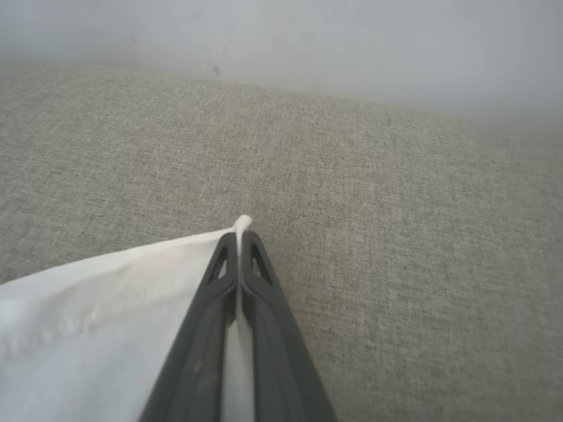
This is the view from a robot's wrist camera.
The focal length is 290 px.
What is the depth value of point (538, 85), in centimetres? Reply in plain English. From the viewpoint of this photo, point (538, 85) is 27 centimeters away.
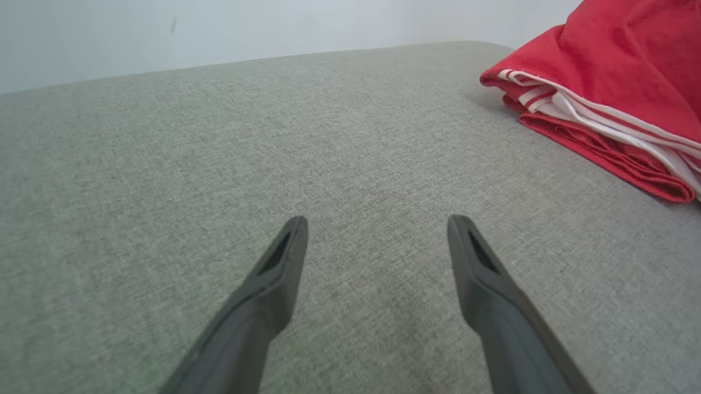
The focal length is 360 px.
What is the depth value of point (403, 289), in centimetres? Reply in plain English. From the viewpoint of this photo, point (403, 289) is 12 centimeters away.
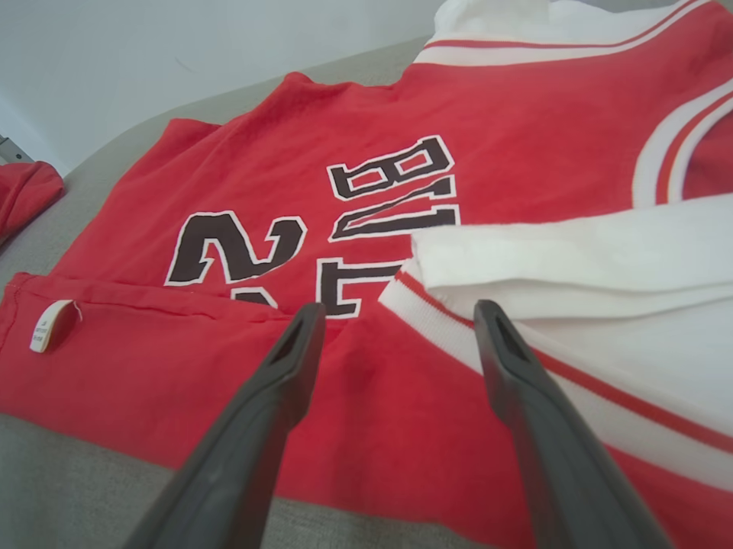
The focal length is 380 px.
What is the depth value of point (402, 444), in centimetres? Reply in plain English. From the viewpoint of this photo, point (402, 444) is 10 centimeters away.
